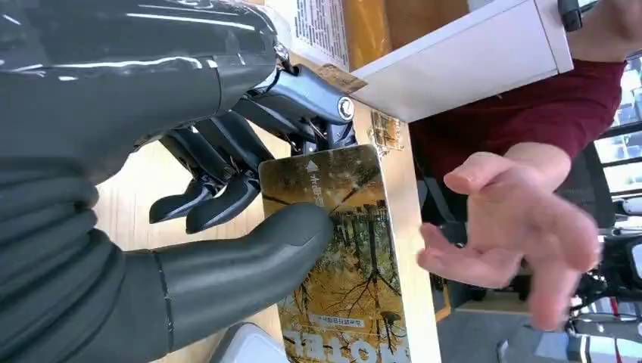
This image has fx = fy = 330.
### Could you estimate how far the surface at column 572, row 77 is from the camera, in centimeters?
49.5 cm.

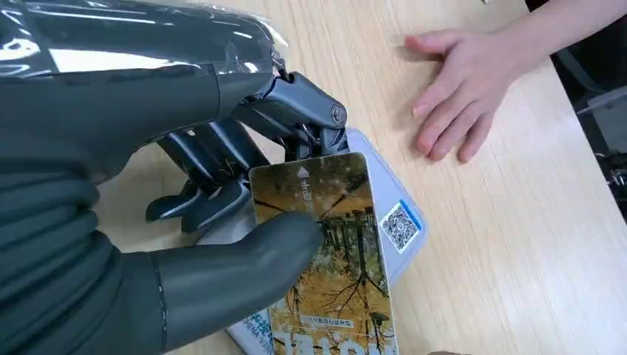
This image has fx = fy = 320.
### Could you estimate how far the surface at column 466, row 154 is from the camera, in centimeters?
23.9 cm.

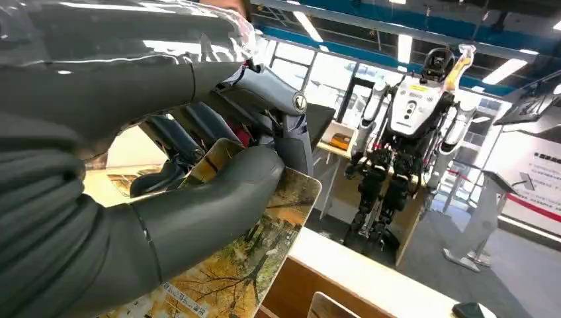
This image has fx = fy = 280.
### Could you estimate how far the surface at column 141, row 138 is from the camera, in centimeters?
55.0 cm.

